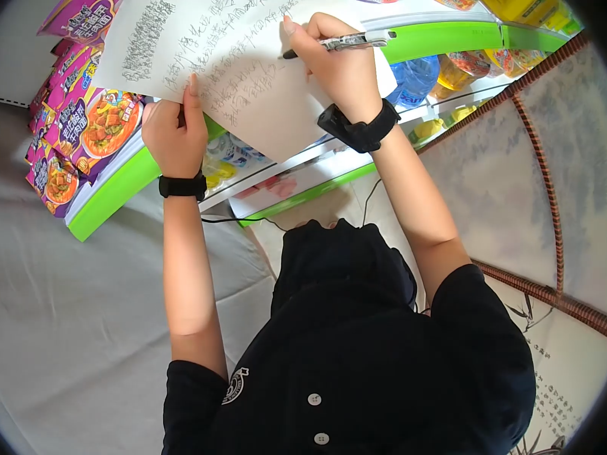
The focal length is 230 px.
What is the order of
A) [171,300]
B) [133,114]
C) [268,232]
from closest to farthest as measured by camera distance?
[133,114] < [171,300] < [268,232]

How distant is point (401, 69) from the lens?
0.40 m

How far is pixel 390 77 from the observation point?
239 mm

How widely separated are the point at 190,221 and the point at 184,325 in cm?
14.2

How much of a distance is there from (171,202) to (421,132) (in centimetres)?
111.1

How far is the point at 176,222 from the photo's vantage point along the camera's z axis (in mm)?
251

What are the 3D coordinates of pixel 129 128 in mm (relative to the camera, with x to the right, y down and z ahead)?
(-217, -125, 212)

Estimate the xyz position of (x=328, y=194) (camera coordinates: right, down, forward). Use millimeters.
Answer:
(147, -187, 1329)

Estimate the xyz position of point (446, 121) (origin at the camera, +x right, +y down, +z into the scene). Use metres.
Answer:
(0.812, -0.580, 1.020)

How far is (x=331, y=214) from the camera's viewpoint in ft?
4.42

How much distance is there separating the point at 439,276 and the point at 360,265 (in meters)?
0.18

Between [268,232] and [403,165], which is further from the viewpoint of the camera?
[268,232]

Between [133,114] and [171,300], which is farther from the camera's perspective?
[171,300]

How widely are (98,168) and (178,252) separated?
0.18 m

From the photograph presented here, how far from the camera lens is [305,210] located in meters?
1.38

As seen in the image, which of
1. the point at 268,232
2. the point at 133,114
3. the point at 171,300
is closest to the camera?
the point at 133,114

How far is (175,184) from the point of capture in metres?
0.24

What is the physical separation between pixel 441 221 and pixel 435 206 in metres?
0.02

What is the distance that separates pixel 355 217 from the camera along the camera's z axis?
132.7 centimetres

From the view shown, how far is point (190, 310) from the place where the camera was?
0.877 feet

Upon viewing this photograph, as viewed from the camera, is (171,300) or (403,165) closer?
(403,165)

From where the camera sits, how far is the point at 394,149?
219 mm

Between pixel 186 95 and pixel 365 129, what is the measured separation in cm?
18.3
